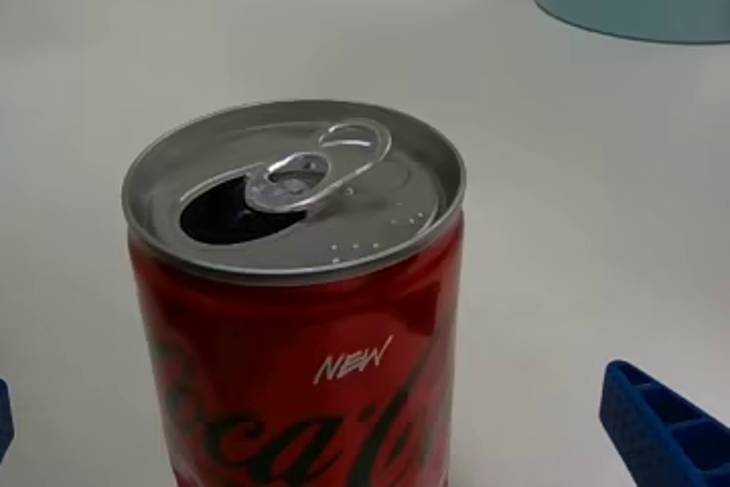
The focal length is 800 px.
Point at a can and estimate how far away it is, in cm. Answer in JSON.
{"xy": [299, 309], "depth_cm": 10.3}
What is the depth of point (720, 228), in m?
0.280
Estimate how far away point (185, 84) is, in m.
0.410
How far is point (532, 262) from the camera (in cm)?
26.8
